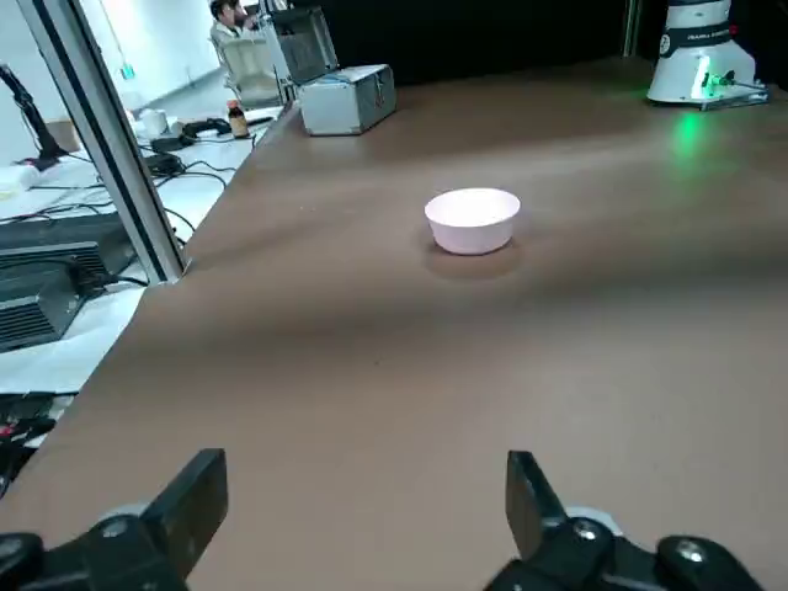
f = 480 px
Check this for me: is the bowl near (x=472, y=221) wider than 0.21 m?
1: No 2: Yes
Answer: 1
So if the box near (x=342, y=99) were to go to where the bowl near (x=472, y=221) is, what's that move in the camera's left/right, up/down and forward/back?
1: right by 0.22 m, up by 0.38 m and back by 0.51 m 2: left by 0.22 m, up by 0.38 m and back by 0.51 m 3: right by 0.22 m, down by 0.38 m and back by 0.51 m 4: left by 0.22 m, down by 0.38 m and back by 0.51 m
Answer: 3
